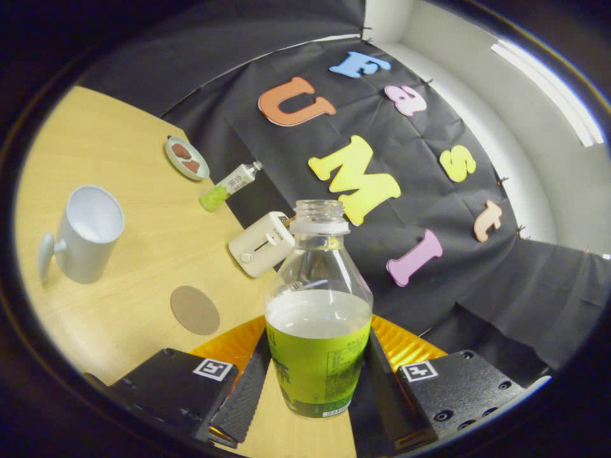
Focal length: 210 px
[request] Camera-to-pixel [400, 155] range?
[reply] Approx. 0.754 m.
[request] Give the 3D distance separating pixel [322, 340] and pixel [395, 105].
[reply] Approx. 1.050 m.
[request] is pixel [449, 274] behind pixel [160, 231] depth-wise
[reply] Yes.
